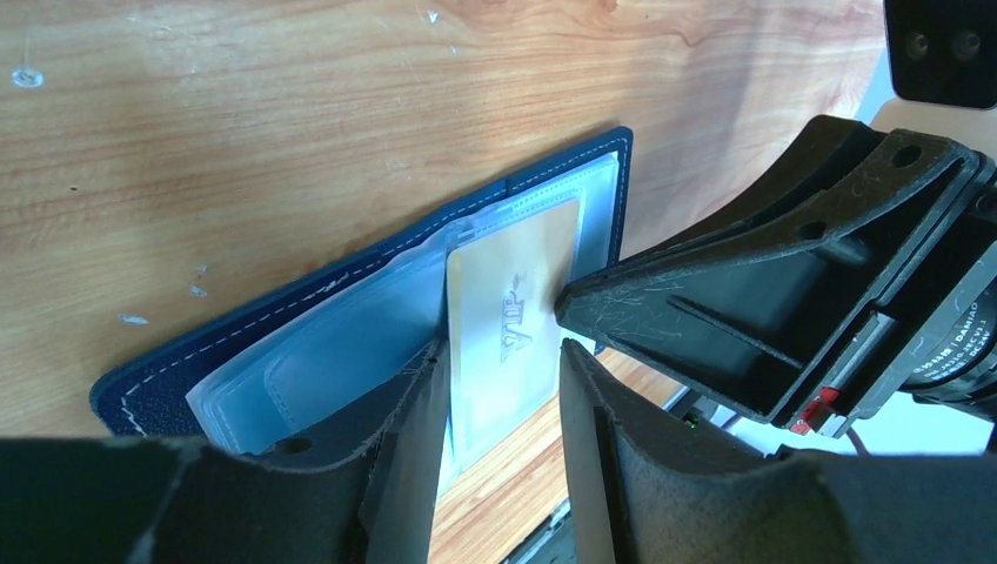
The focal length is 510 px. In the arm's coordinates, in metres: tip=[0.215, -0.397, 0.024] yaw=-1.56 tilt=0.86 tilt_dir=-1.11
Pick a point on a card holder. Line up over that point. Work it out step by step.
Card holder: at (140, 393)
Where the gripper would land: (475, 329)
Gap right in the picture ≈ -0.082 m
Gap up in the picture ≈ 0.028 m, after correcting for the viewing angle (in raw pixels, the point is below the landing spot)
Picture right, in the arm's axes = (cos(yaw), sin(yaw)) = (cos(-1.56), sin(-1.56)) = (0.011, -1.000)
Picture up, in the arm's axes = (-sin(yaw), cos(yaw)) = (1.000, 0.011)
Move = gap right * picture right + gap up * picture up = -0.082 * (0.011, -1.000) + 0.028 * (1.000, 0.011) = (0.027, 0.082) m
Target = tip + move = (0.215, -0.397) + (0.027, 0.082) = (0.242, -0.315) m
Distance to move = sqrt(0.027^2 + 0.082^2) = 0.086 m
Lined up before the move (within 0.02 m)? 0.086 >= 0.02, so no
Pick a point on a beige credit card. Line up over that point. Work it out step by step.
Beige credit card: at (507, 269)
Where the gripper would land: (475, 329)
Gap right in the picture ≈ 0.013 m
Gap up in the picture ≈ 0.017 m
Picture right, in the arm's axes = (cos(yaw), sin(yaw)) = (cos(-1.56), sin(-1.56)) = (0.011, -1.000)
Picture up, in the arm's axes = (-sin(yaw), cos(yaw)) = (1.000, 0.011)
Move = gap right * picture right + gap up * picture up = 0.013 * (0.011, -1.000) + 0.017 * (1.000, 0.011) = (0.017, -0.013) m
Target = tip + move = (0.215, -0.397) + (0.017, -0.013) = (0.232, -0.410) m
Distance to move = sqrt(0.017^2 + (-0.013)^2) = 0.021 m
Lined up before the move (within 0.02 m)? 0.021 >= 0.02, so no
